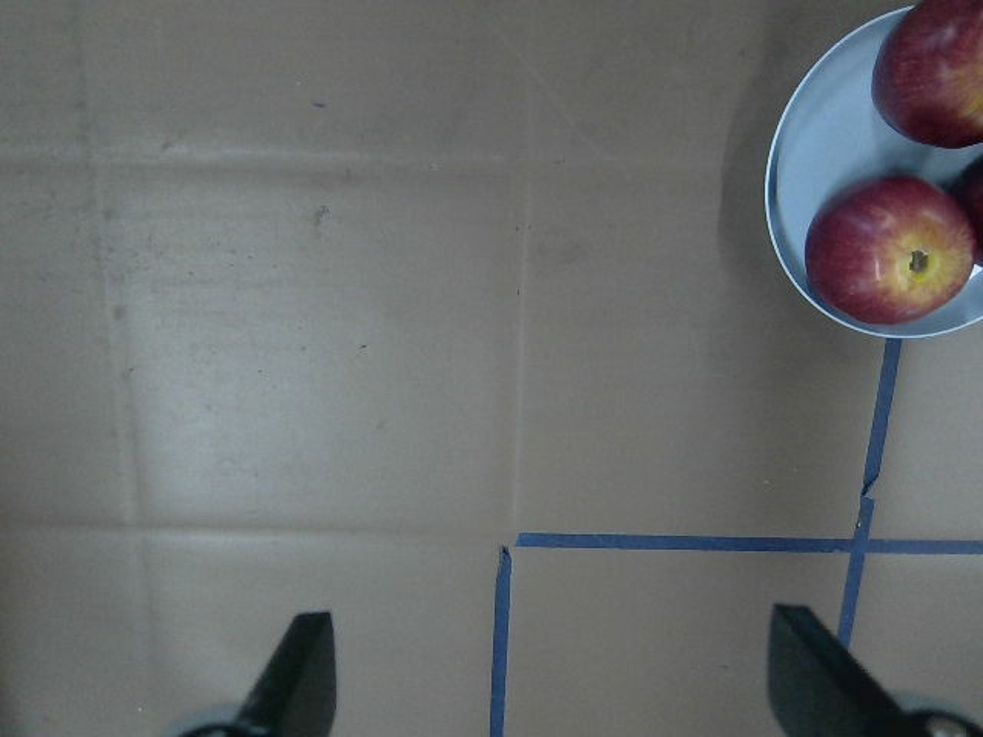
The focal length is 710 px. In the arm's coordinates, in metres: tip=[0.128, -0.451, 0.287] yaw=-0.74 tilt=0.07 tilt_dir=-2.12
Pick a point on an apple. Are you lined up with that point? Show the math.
Apple: at (893, 238)
Spot straight below the gripper: (510, 382)
Error right in the picture ≈ 0.193 m
Error up in the picture ≈ 0.083 m
Picture right, in the arm's axes = (cos(yaw), sin(yaw)) = (cos(-0.74), sin(-0.74)) = (0.738, -0.674)
Picture up, in the arm's axes = (-sin(yaw), cos(yaw)) = (0.674, 0.738)
Move = error right · picture right + error up · picture up = 0.193 · (0.738, -0.674) + 0.083 · (0.674, 0.738) = (0.198, -0.069) m
New position = tip + move = (0.128, -0.451) + (0.198, -0.069) = (0.326, -0.520) m
Distance to move = √(0.198² + (-0.069)²) = 0.210 m
Lined up (within 0.02 m)? 0.210 ≥ 0.02, so no
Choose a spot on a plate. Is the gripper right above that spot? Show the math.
Plate: at (834, 142)
Spot straight below the gripper: (510, 382)
Error right in the picture ≈ 0.187 m
Error up in the picture ≈ 0.137 m
Picture right, in the arm's axes = (cos(yaw), sin(yaw)) = (cos(-0.74), sin(-0.74)) = (0.738, -0.674)
Picture up, in the arm's axes = (-sin(yaw), cos(yaw)) = (0.674, 0.738)
Move = error right · picture right + error up · picture up = 0.187 · (0.738, -0.674) + 0.137 · (0.674, 0.738) = (0.230, -0.025) m
New position = tip + move = (0.128, -0.451) + (0.230, -0.025) = (0.358, -0.476) m
Distance to move = √(0.230² + (-0.025)²) = 0.231 m
Lined up (within 0.02 m)? 0.231 ≥ 0.02, so no
